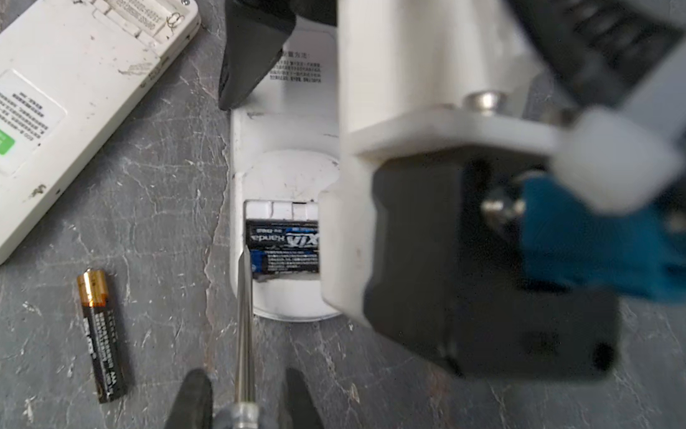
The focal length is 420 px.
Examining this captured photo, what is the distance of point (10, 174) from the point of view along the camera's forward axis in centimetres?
12.7

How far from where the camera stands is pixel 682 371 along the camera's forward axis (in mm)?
269

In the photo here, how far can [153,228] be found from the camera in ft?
0.532

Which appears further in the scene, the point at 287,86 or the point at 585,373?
the point at 287,86

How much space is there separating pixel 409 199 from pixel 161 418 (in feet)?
0.436

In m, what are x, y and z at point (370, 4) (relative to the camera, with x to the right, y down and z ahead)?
(0.005, -0.040, 0.084)

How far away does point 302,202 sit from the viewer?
0.175m

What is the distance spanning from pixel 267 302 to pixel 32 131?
10.9 centimetres

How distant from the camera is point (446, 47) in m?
0.086

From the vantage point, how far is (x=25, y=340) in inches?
5.35

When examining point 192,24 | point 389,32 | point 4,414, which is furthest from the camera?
point 192,24

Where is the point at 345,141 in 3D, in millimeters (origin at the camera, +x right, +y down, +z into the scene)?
(0, -14, 87)

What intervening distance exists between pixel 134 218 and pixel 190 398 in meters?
0.104

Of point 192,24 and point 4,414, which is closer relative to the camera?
point 4,414

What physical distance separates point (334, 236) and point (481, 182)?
3.7cm

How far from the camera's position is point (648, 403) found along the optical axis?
25.4 cm

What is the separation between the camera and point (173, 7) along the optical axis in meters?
0.173

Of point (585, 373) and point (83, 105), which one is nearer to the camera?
point (585, 373)

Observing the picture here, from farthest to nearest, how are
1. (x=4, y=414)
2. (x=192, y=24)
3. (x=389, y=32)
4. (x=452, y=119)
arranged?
(x=192, y=24) → (x=4, y=414) → (x=389, y=32) → (x=452, y=119)

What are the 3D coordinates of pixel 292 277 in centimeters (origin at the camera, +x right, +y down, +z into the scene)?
(-2.2, 2.3, 17.3)

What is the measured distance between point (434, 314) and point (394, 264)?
13mm

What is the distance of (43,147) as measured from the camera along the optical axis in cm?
13.3

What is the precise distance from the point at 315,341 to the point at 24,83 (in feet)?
0.500
